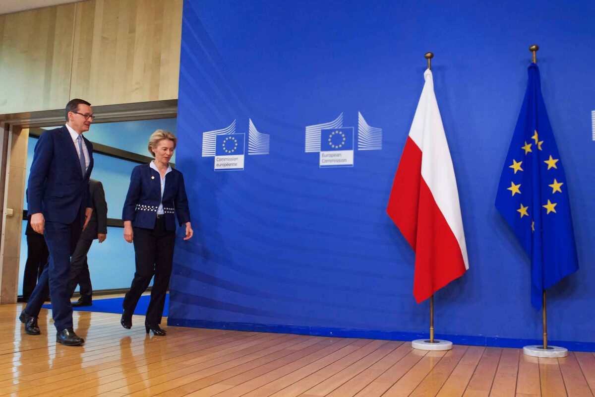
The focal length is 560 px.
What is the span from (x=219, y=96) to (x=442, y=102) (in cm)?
178

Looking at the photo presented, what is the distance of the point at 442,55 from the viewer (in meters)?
3.87

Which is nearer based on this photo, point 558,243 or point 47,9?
point 558,243

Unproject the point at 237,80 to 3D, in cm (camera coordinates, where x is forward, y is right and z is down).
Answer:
(448, -48, -94)

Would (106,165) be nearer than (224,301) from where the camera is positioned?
No

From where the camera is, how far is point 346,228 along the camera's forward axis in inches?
158

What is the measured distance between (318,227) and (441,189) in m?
0.96

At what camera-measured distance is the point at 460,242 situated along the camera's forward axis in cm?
353

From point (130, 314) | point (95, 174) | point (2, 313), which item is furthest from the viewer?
point (95, 174)

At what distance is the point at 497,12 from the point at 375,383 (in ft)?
8.58

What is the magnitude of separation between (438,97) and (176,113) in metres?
2.43

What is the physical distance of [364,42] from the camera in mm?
4098

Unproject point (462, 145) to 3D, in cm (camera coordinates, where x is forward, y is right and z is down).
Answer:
(377, 111, -36)

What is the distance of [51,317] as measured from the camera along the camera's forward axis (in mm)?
4688

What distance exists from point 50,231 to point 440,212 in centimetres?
242

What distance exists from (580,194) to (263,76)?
2.41 meters

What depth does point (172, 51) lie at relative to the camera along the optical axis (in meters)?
4.85

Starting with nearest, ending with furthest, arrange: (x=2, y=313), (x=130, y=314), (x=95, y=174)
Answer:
(x=130, y=314) < (x=2, y=313) < (x=95, y=174)

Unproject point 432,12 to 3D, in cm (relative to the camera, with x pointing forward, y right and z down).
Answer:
(393, 94, -130)

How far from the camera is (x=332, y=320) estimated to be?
399cm

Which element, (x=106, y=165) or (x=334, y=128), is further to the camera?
(x=106, y=165)

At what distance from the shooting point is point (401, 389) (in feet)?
7.89

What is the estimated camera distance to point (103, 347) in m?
3.34
